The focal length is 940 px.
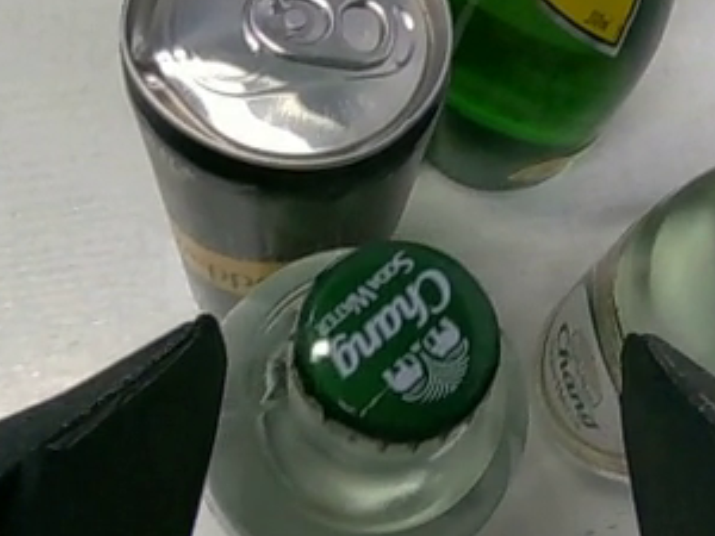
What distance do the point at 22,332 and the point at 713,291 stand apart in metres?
0.198

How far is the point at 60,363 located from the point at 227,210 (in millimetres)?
136

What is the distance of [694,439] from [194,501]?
0.074 m

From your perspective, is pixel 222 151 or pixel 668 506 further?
pixel 222 151

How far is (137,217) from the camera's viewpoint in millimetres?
297

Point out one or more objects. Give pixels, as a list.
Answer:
- dark green glass bottles (535, 20)
- clear glass bottle (365, 496)

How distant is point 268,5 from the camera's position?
0.158 metres

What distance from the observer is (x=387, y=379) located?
4.64 inches

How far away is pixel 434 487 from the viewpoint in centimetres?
15.0

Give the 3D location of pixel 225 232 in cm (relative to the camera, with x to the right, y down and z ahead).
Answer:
(-2.4, -0.7, 17.8)

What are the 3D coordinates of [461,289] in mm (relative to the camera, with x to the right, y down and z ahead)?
(14, 3, 123)

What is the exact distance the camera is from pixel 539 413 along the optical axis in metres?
0.288

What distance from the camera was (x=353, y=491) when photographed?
146mm

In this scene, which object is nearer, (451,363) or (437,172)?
(451,363)

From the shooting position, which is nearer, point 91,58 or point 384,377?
point 384,377

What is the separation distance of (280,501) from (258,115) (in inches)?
2.46

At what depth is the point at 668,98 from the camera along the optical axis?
32.7 cm

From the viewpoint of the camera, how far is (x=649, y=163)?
0.319 meters
